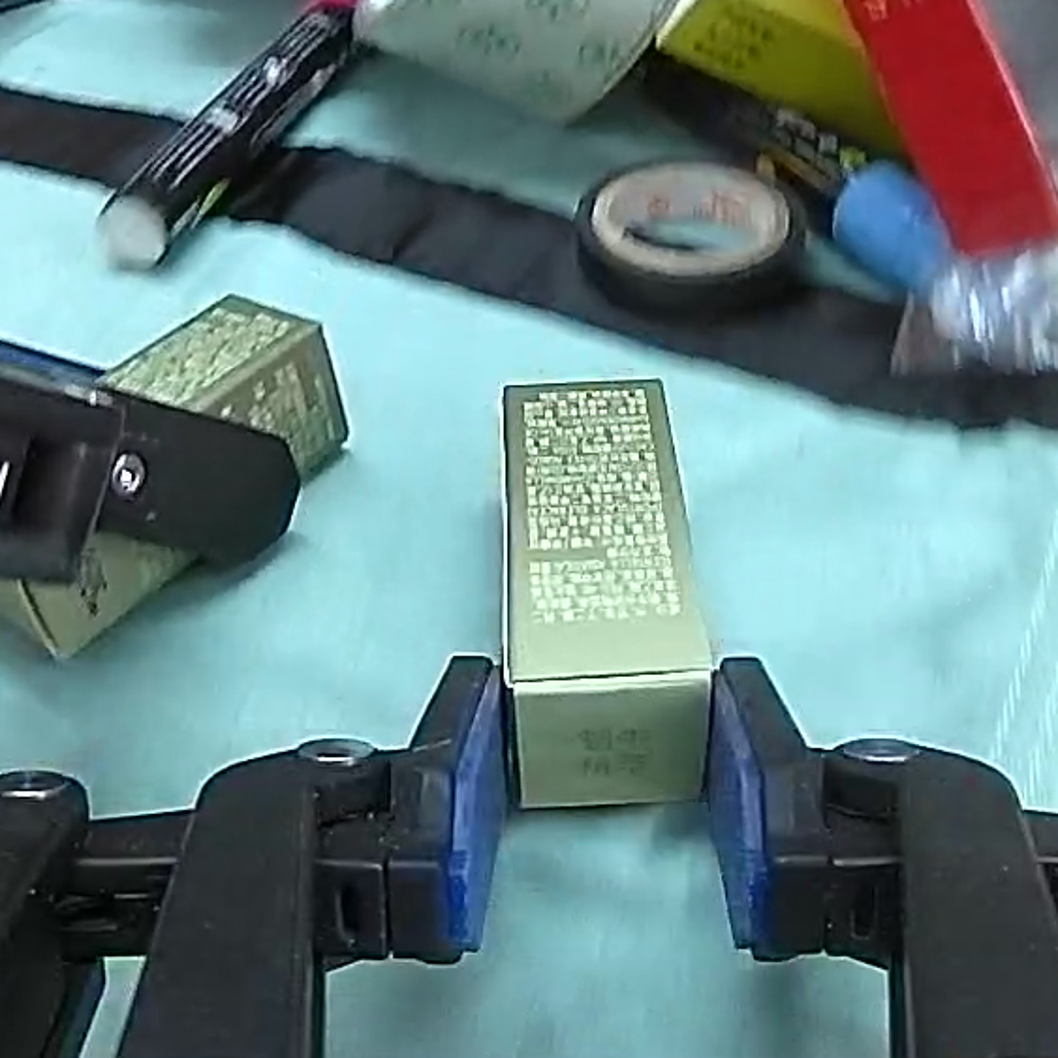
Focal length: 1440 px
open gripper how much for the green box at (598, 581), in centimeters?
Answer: Approx. 2.0 centimeters
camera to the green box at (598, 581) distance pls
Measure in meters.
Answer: Approx. 0.150 meters
